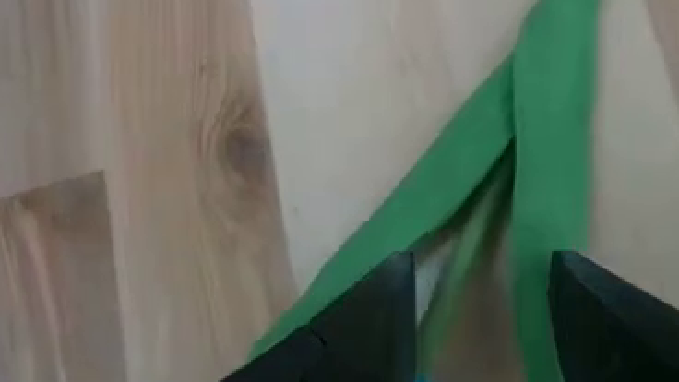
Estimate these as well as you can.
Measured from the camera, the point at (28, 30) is 17.0 centimetres away.
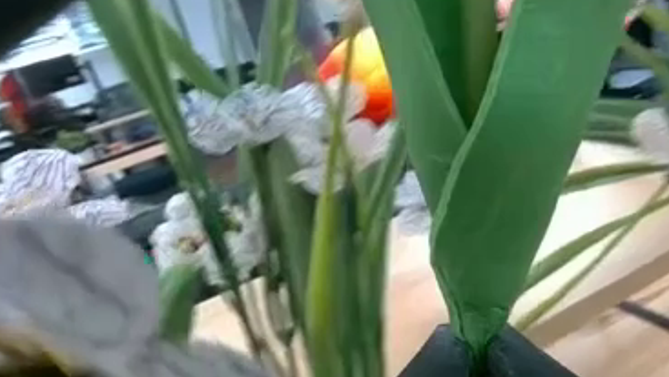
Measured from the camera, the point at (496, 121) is 8.9 centimetres away.
